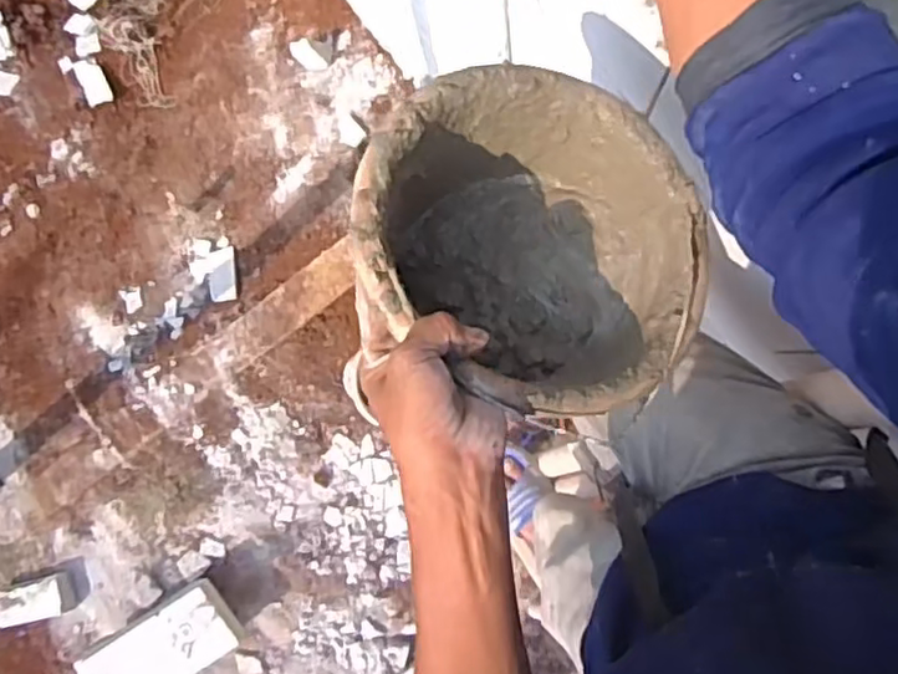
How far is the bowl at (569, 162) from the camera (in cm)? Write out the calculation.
Opposite edges: (349, 238), (706, 238)
Actual size ~ 26.7 cm
Apparent size = 706 - 349 = 357 px
Focal length ~ 800 px
Depth = focal length * actual size / apparent size = 800 * 26.7 / 357 = 59.8 cm
